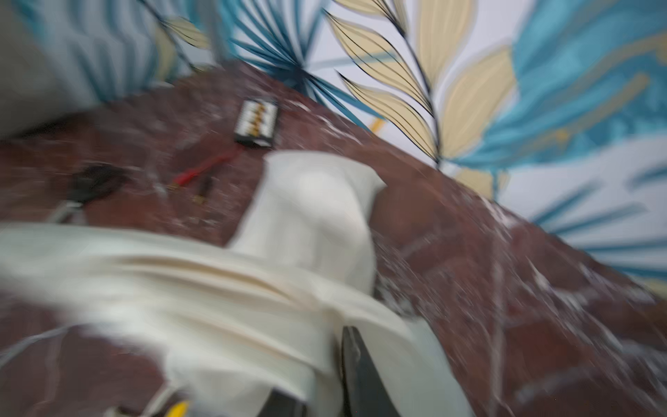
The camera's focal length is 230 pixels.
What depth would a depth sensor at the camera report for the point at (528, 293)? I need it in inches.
Estimated at 12.5 inches.
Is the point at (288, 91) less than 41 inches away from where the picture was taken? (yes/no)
yes
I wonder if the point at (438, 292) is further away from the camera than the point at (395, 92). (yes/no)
no
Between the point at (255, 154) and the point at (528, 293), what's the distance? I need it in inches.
Close to 18.3 inches.
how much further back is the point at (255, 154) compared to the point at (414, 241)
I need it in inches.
Something like 3.0 inches.
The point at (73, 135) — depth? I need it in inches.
I'd say 16.3 inches.
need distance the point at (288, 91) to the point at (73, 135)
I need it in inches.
Around 16.2 inches.
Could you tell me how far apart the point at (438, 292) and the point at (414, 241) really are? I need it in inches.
That's roughly 2.9 inches.
